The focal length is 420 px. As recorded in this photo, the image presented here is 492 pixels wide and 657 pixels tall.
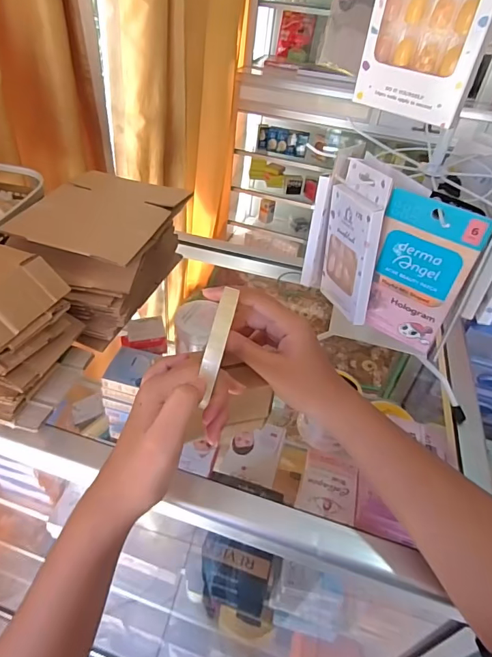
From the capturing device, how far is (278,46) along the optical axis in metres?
1.720

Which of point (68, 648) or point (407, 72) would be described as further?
point (68, 648)

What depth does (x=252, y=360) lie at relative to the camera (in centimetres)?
37.0

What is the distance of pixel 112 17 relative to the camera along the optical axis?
0.930m

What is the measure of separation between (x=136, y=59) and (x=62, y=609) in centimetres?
113.5

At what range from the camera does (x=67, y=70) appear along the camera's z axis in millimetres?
728

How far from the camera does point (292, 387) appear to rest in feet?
1.212

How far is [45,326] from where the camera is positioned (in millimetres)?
398

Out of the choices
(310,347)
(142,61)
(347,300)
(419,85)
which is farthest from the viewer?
(142,61)

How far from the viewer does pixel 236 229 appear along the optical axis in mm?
2215

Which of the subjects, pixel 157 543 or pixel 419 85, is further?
pixel 157 543

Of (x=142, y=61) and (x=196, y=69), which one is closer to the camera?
(x=142, y=61)

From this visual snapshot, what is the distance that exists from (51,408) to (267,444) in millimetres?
319

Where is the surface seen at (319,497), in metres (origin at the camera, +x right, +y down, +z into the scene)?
(0.092, 0.210, 0.585)

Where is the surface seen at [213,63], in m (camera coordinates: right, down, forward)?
(-0.110, -0.876, 1.284)

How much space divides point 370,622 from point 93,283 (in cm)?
46.9

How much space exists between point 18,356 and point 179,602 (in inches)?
22.69

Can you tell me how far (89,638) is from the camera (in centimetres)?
30.9

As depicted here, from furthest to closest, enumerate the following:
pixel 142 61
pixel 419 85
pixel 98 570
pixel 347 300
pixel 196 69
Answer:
1. pixel 196 69
2. pixel 142 61
3. pixel 347 300
4. pixel 98 570
5. pixel 419 85

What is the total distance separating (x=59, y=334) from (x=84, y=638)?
248 millimetres

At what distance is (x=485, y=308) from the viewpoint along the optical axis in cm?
42.5

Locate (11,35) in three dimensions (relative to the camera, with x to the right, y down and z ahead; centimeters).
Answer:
(-42.2, -52.7, 67.7)

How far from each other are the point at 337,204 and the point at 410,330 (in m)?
0.136
